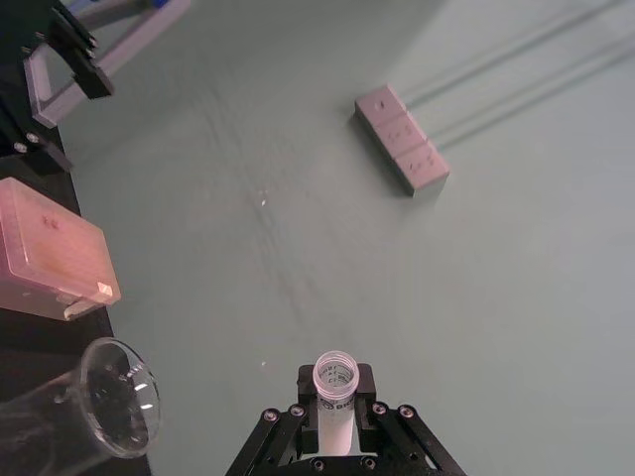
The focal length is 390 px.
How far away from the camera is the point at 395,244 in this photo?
2.599 feet

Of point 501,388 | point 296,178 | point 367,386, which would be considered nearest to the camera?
point 367,386

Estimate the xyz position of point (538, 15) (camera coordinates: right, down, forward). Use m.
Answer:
(0.524, -0.527, 0.911)

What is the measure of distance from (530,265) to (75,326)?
741 mm

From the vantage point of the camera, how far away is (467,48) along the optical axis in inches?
35.82

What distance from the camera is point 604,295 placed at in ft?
2.32

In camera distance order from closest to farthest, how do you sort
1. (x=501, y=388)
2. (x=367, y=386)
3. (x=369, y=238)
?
(x=367, y=386) < (x=501, y=388) < (x=369, y=238)

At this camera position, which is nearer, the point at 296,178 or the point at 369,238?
the point at 369,238

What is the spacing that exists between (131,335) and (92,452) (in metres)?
0.75

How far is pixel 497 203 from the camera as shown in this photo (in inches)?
31.04

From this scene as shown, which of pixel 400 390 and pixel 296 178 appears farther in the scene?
pixel 296 178

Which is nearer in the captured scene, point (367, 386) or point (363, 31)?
point (367, 386)

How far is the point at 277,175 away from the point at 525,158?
1.728 feet

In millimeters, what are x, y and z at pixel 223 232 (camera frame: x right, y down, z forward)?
(-197, -14, 840)

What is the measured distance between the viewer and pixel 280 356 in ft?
2.46

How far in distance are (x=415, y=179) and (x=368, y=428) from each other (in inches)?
27.81

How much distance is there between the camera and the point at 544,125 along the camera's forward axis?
0.83 meters

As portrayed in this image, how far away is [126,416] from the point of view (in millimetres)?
151

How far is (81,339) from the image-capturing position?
379 mm

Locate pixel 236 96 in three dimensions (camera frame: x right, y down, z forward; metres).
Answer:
(-0.193, -0.348, 0.951)

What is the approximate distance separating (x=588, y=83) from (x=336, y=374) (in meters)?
0.99

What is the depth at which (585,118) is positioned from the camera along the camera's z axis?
819mm

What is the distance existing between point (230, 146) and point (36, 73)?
430 millimetres
